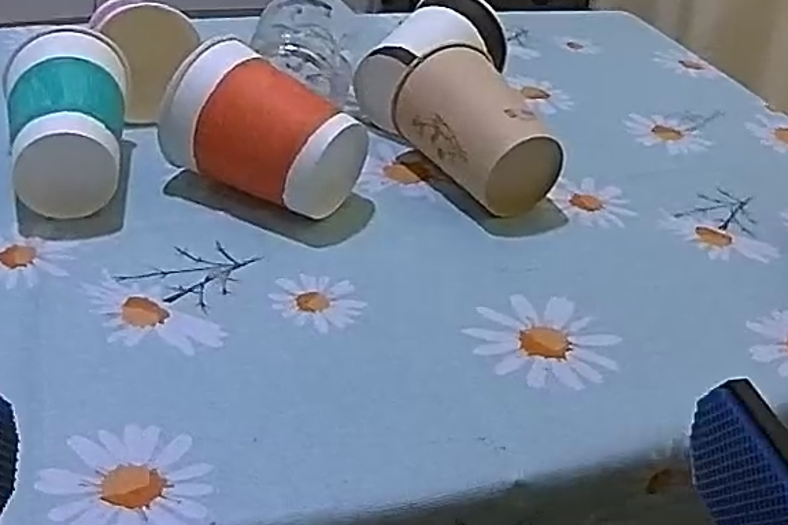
1. Is the right half of the image free of the teal-sleeved cup at (62,78)?
Yes.
2. Suppose someone pokes the orange-sleeved cup at (236,122) so it slides left in the picture; does it go toward the centre or away from the centre of the frame?
Away from the centre.
3. In image pixel coordinates, with x growing rightward, does the orange-sleeved cup at (236,122) have a smaller x value than the teal-sleeved cup at (62,78)?
No.
